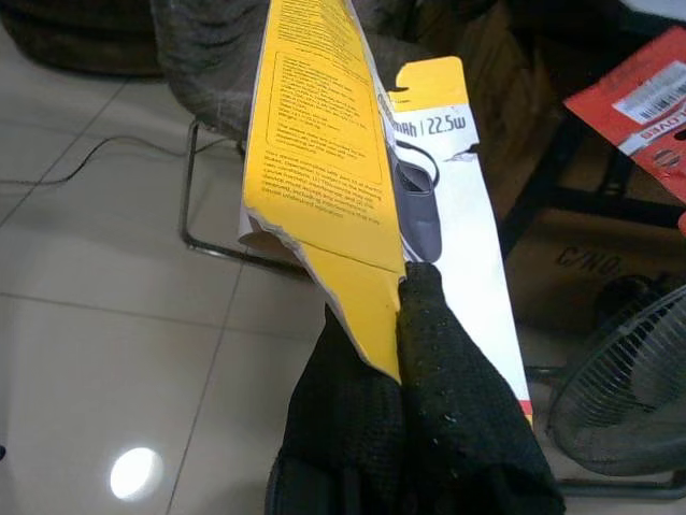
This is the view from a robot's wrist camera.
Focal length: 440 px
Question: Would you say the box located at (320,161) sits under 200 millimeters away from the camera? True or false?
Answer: true

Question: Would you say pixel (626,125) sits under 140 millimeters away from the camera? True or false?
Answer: false

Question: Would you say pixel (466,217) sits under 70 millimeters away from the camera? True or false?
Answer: false

